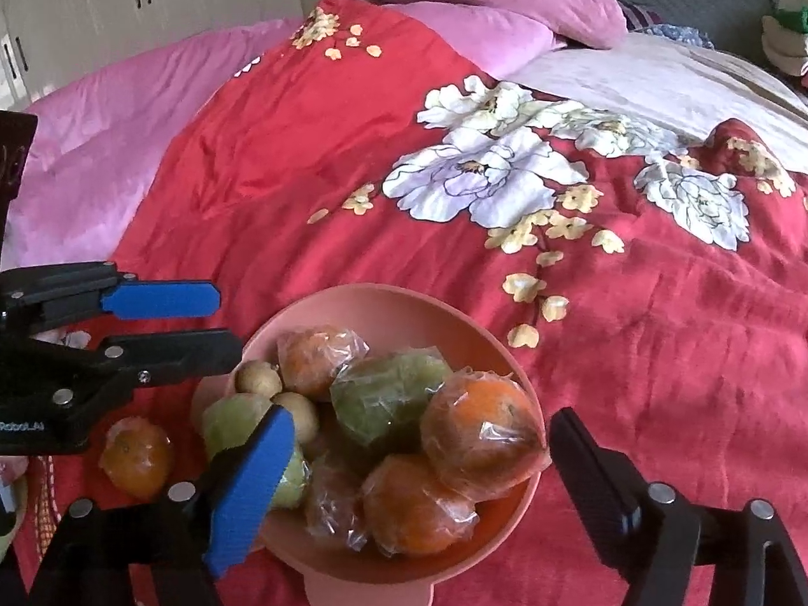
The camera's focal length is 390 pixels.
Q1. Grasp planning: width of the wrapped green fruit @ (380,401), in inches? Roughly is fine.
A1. 2 in

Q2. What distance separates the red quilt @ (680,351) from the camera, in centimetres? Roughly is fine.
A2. 16 cm

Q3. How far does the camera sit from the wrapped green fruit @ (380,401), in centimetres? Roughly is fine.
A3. 14 cm

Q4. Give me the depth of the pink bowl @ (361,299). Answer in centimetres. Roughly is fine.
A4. 20 cm

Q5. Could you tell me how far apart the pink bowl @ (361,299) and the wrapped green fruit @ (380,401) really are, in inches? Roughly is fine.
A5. 3 in

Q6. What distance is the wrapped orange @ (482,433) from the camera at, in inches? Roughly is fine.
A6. 4 in

